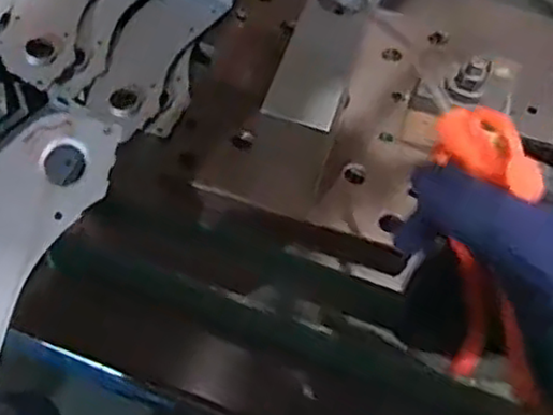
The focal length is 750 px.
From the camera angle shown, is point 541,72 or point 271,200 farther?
point 541,72

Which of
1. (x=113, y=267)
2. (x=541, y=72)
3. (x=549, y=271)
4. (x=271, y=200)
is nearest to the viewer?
(x=549, y=271)

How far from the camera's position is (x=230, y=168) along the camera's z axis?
510 millimetres

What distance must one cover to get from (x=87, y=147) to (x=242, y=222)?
0.147m

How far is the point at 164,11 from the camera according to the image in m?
0.606

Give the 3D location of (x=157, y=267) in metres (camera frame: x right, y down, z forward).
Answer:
(-0.088, 0.044, 0.548)

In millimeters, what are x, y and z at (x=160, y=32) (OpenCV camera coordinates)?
(-94, -142, 594)

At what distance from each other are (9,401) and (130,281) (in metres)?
0.290

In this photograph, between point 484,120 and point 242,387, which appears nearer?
point 484,120

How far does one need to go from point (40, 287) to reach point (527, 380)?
1.096ft

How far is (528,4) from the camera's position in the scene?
2.222 ft

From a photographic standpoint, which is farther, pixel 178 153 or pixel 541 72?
pixel 541 72

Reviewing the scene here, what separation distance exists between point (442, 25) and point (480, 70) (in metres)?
0.117

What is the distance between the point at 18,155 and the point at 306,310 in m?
0.247

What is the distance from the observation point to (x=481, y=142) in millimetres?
386

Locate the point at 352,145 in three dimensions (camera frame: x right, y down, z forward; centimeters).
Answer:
(5.2, -4.3, 52.8)

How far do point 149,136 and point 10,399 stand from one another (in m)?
0.369

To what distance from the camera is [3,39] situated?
0.534 meters

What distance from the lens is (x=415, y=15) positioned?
2.052 feet

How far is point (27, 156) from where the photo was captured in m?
0.378

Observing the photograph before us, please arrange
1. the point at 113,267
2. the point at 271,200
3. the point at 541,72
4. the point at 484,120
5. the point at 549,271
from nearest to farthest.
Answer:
1. the point at 549,271
2. the point at 484,120
3. the point at 271,200
4. the point at 113,267
5. the point at 541,72

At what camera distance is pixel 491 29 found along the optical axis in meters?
0.635

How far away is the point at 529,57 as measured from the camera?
618 mm
